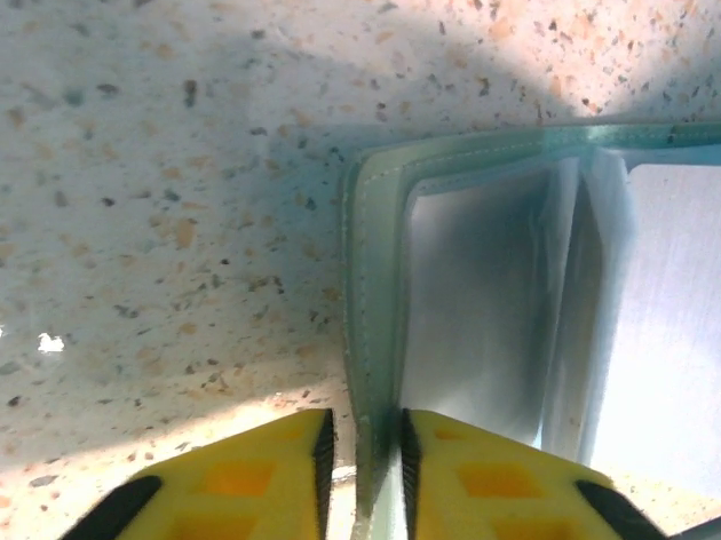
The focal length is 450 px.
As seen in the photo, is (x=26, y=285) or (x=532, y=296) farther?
(x=532, y=296)

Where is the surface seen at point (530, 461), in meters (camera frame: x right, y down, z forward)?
(0.026, 0.029, 0.068)

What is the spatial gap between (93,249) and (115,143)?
19 millimetres

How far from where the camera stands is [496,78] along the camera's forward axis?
3.70 inches

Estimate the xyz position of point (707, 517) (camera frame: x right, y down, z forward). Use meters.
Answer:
(0.186, 0.133, 0.237)

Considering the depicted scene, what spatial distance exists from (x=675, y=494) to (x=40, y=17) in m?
0.284

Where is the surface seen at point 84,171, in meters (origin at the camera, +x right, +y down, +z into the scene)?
(-0.045, -0.016, 0.072)

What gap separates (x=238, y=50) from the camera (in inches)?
2.93

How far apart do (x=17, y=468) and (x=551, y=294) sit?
0.124 m

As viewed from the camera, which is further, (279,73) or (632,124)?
(632,124)

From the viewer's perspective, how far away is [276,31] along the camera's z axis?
7.5 centimetres

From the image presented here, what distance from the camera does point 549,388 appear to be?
0.123 m

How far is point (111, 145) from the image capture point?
0.239ft

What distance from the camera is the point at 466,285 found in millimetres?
103

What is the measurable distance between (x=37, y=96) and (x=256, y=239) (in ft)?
0.134

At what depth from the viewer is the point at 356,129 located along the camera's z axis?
87mm

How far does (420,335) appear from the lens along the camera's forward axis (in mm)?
101

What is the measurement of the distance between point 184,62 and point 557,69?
7.8 centimetres

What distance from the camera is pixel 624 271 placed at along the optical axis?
0.098 meters

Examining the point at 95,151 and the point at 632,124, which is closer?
the point at 95,151
